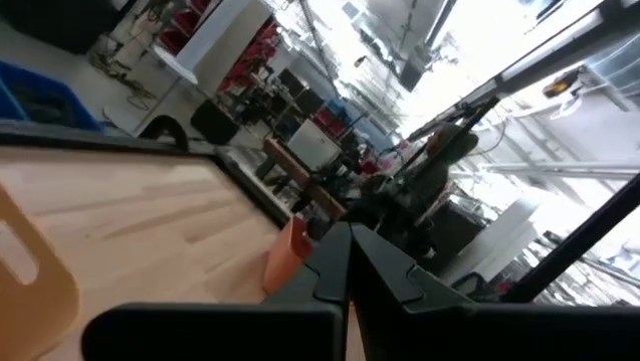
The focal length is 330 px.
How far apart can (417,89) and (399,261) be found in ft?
17.60

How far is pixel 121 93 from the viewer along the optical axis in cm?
321.4

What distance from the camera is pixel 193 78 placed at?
8.959 ft

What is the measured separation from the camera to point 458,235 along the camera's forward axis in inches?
182.96

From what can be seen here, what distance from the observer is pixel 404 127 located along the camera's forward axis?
5075mm

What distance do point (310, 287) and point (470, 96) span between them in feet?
12.71

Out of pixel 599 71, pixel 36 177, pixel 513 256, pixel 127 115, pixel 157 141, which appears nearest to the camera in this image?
pixel 36 177

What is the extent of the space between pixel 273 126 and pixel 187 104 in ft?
4.10

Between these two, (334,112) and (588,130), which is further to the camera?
(334,112)

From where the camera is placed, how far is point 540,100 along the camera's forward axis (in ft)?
12.46

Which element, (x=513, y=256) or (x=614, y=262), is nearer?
(x=614, y=262)

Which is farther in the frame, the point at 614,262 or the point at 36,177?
the point at 614,262

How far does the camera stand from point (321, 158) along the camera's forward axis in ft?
7.30

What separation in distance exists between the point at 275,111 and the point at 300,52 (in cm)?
98.6

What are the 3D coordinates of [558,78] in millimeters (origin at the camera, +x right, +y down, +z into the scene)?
(2483, -1058, 3340)

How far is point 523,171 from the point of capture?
4726 mm

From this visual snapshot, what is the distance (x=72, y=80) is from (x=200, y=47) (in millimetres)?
1059

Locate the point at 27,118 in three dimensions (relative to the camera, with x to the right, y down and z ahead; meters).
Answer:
(-1.365, -0.291, 1.514)

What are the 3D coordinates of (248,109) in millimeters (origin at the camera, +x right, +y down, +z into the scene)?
(-1067, -1067, 4879)

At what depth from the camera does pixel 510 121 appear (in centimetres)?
469.7

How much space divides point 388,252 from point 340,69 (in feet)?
17.38

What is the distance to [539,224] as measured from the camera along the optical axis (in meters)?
4.43

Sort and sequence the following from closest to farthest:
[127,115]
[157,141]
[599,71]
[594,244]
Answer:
[157,141] < [594,244] < [599,71] < [127,115]
